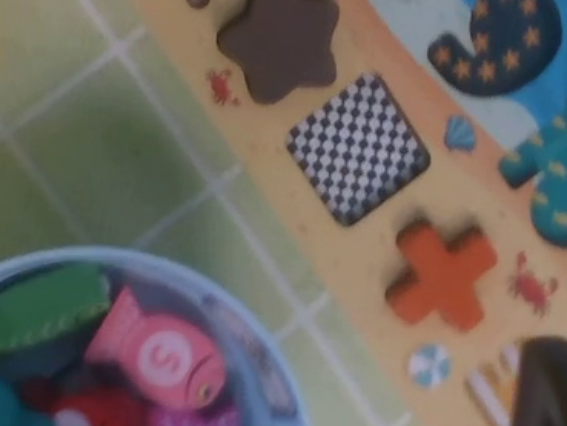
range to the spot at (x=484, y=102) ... 288 millimeters
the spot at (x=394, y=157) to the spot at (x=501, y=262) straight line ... 49 millimeters
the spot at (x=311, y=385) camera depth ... 286 millimeters
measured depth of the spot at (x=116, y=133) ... 265 millimeters
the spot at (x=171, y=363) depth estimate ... 258 millimeters
